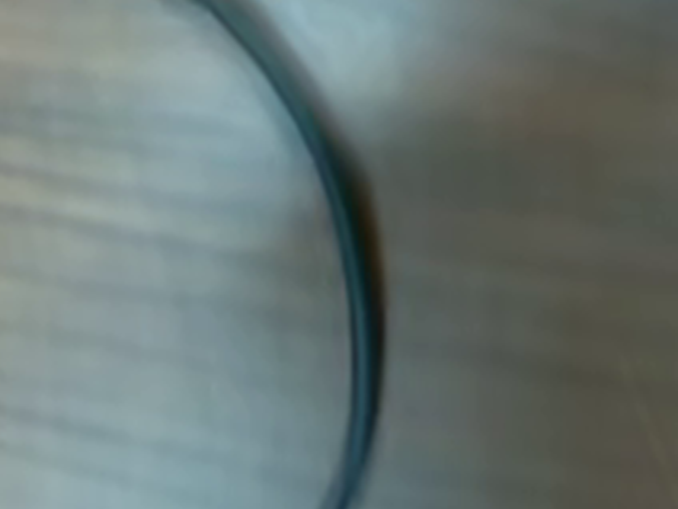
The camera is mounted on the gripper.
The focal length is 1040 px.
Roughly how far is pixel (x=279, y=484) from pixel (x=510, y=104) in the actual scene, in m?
0.071 m

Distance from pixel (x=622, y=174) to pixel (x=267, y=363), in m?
0.060 m

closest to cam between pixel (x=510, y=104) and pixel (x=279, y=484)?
pixel (x=510, y=104)

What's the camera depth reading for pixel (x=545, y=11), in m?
0.144 m

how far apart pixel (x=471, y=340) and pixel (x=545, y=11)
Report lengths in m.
0.049 m

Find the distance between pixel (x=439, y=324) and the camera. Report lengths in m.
0.159 m

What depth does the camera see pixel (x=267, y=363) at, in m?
0.165 m

